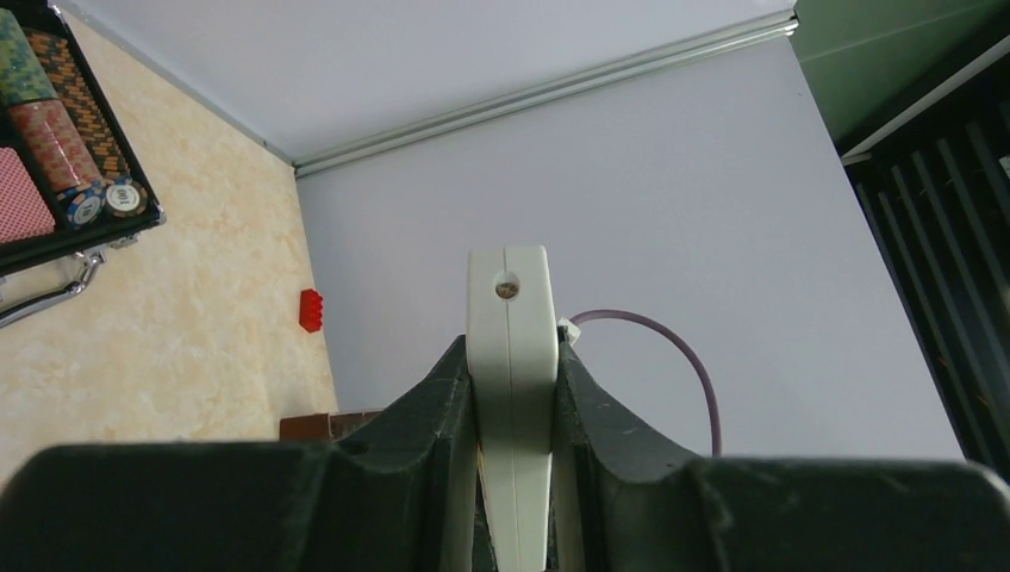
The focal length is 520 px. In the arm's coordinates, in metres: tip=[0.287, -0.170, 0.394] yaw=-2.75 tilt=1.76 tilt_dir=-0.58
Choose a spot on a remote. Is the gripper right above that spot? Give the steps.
Remote: pixel (510, 297)
Going straight down, the gripper lands: left of the image
Error right in the image ≈ -0.022 m, ignoring height (the point only appears right of the landing spot because of the viewpoint)
Error up in the image ≈ -0.024 m
Image right, in the arm's axes = (cos(yaw), sin(yaw)) = (cos(-2.75), sin(-2.75)) = (-0.924, -0.382)
Image up, in the arm's axes = (-sin(yaw), cos(yaw)) = (0.382, -0.924)
Move = error right × image right + error up × image up = -0.022 × (-0.924, -0.382) + (-0.024) × (0.382, -0.924) = (0.011, 0.031) m
New position = tip + move = (0.287, -0.170) + (0.011, 0.031) = (0.298, -0.139) m
Length of the move = √(0.011² + 0.031²) = 0.033 m
Lined up (within 0.02 m)? 0.033 ≥ 0.02, so no
